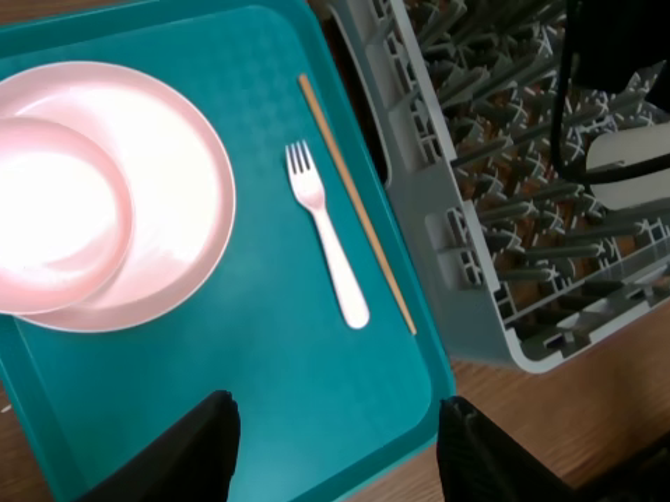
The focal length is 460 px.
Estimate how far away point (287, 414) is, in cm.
36.2
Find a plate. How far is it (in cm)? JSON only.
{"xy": [101, 98], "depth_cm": 32.4}
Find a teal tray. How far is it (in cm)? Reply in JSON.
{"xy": [340, 389], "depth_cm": 37.7}
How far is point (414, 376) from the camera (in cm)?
40.0
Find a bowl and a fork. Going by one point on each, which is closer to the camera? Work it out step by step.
Bowl: at (20, 204), depth ≈ 30.4 cm
Fork: at (305, 181), depth ≈ 37.1 cm
Comparison: 30.4 < 37.1
Answer: bowl
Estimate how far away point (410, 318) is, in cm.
39.8
